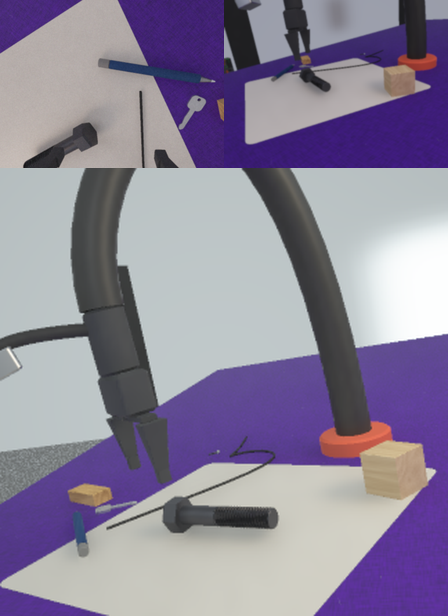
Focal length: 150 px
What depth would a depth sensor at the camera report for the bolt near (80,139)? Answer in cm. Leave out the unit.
18.3
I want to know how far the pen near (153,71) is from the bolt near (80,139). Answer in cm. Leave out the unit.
11.9
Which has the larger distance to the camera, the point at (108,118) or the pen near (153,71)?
point at (108,118)
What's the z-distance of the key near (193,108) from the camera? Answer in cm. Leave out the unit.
18.5
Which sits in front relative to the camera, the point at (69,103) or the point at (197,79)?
point at (197,79)
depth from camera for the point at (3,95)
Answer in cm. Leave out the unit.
21.4
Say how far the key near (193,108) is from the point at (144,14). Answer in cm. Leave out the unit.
12.6
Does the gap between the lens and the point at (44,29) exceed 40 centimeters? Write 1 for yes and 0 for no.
0
